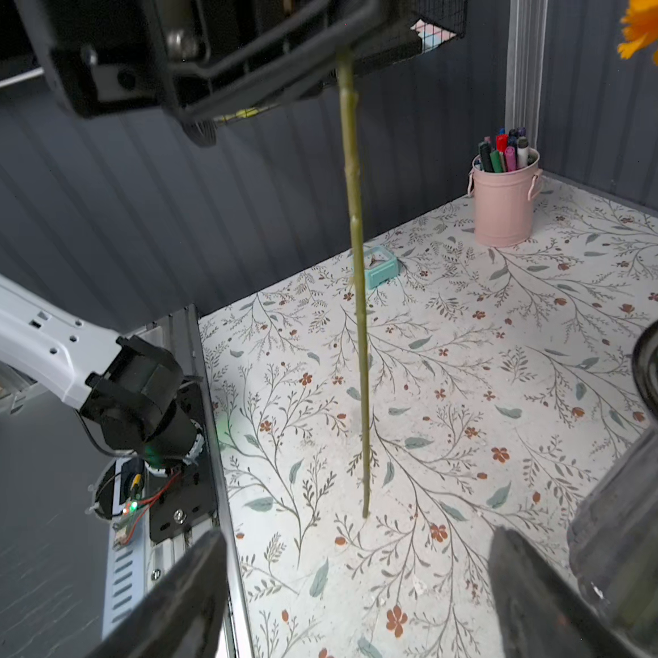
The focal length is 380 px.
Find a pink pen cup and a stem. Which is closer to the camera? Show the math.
Pink pen cup: at (503, 192), depth ≈ 57.0 cm
Stem: at (345, 74), depth ≈ 11.7 cm
Depths: 11.7 < 57.0
Closer: stem
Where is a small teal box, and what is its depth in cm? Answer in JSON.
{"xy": [383, 265], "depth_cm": 61.4}
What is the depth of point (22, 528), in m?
0.443
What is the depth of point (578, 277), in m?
0.537
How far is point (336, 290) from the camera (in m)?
0.643
